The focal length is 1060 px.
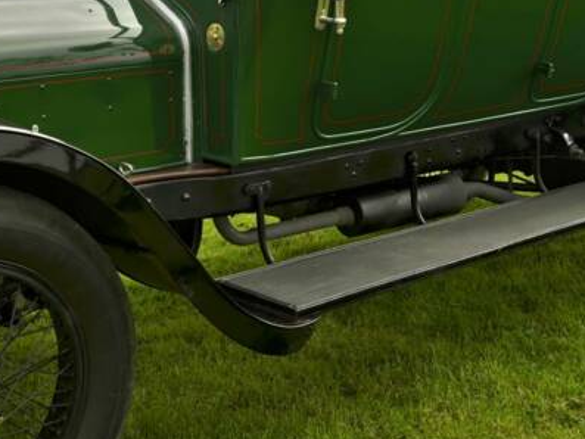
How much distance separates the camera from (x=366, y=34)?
128 inches

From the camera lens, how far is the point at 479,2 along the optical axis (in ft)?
11.7

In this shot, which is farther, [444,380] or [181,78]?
[444,380]

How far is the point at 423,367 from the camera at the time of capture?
144 inches

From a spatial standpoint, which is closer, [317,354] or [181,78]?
[181,78]

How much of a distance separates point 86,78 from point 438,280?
84.8 inches

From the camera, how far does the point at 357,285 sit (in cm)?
302

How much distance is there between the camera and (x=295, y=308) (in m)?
2.83

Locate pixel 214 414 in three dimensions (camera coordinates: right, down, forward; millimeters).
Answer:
(-243, 599, 3295)

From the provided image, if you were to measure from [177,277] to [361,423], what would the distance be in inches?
36.8

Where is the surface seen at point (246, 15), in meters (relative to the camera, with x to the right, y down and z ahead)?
(-0.13, -0.56, 2.91)

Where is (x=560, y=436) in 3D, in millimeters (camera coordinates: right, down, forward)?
(780, 634, 3245)

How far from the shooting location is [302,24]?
3041 millimetres

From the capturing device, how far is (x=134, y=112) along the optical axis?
2913 mm

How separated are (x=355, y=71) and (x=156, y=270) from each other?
987 millimetres

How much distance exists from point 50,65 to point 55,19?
16 cm

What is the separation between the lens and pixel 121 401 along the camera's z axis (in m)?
2.54

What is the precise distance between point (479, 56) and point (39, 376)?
184cm

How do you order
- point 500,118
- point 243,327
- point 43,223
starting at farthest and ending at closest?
1. point 500,118
2. point 243,327
3. point 43,223

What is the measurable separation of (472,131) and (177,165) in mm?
1274

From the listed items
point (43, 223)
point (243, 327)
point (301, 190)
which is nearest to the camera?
point (43, 223)

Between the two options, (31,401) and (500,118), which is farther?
(500,118)

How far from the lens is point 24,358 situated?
2646 millimetres
